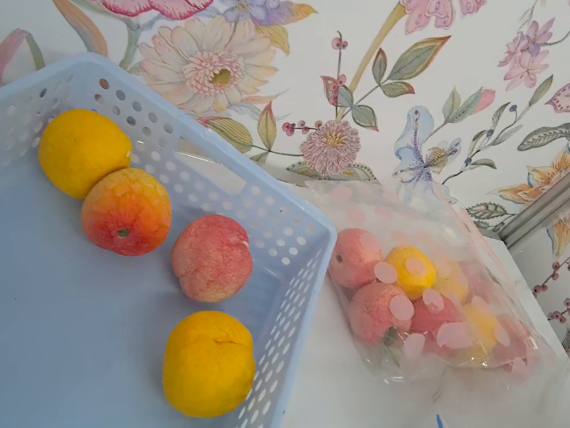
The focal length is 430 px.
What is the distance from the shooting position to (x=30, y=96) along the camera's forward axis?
1.096ft

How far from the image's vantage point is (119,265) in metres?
0.36

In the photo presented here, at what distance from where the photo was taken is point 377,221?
1.582ft

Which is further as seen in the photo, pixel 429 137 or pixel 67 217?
pixel 429 137

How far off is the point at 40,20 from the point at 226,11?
16.3 centimetres

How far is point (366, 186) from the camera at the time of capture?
1.778 ft

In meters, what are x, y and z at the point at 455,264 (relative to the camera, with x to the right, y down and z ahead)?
(0.211, 0.059, 0.502)

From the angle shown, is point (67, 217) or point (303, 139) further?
point (303, 139)

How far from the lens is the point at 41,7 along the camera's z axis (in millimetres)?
409

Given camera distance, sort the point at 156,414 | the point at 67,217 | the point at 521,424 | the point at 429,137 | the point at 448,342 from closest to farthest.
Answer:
the point at 156,414
the point at 67,217
the point at 448,342
the point at 521,424
the point at 429,137

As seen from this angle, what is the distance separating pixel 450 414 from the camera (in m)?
0.43

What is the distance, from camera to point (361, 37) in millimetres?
489

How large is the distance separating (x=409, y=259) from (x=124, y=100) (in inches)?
12.04

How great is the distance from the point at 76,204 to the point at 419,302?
31.8 cm

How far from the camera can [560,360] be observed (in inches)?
24.14

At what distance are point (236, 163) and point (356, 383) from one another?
22.4 cm

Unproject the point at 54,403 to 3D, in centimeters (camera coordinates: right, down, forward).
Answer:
(-14.0, 11.0, 28.2)

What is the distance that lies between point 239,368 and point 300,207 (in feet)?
0.49

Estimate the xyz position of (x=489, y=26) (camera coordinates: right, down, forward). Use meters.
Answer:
(0.254, -0.217, 0.504)

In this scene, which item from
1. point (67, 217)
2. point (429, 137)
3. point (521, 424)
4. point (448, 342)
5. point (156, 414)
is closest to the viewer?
point (156, 414)

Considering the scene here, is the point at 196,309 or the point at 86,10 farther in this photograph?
the point at 86,10

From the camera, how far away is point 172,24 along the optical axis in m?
0.44

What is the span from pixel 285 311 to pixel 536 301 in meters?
0.55
